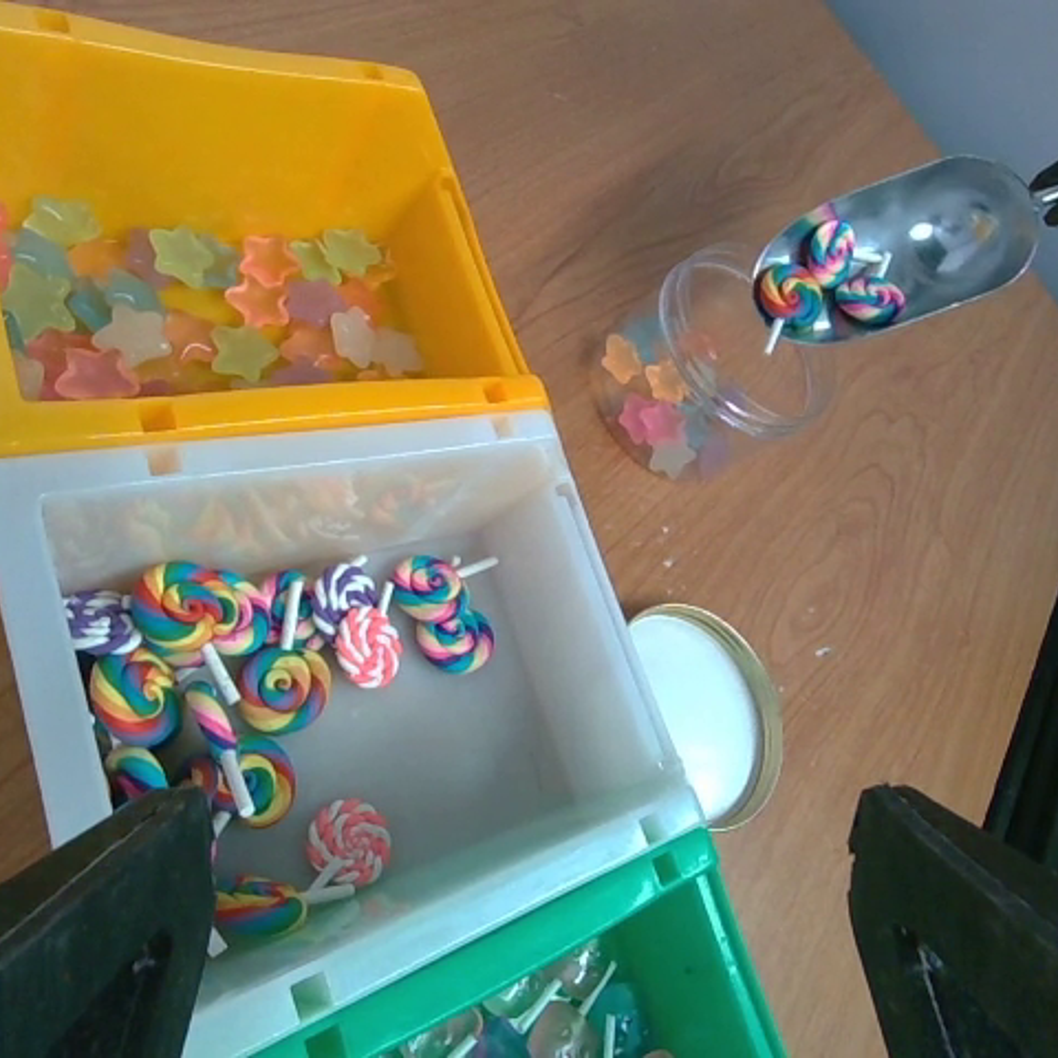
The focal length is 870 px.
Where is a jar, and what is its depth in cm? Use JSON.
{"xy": [695, 384], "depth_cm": 33.3}
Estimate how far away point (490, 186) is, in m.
0.39
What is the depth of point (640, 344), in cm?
36.5
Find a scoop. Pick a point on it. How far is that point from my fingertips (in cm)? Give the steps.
Where the fingertips would meet: at (533, 844), depth ≈ 9.5 cm
Scoop: at (948, 230), depth ≈ 34.6 cm
Ahead = object depth - fingertip depth = 34.6 - 9.5 = 25.1 cm
Right of the fingertips ≈ 17.0 cm
Down from the fingertips ≈ -15.7 cm
Total distance = √(ahead² + right² + down²) = √(25.1² + 17.0² + (-15.7)²) = 34.1 cm
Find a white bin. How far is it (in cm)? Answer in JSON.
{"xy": [523, 776], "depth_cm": 28.5}
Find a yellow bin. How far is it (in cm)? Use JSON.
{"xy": [23, 100], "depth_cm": 22.4}
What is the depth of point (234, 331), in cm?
28.4
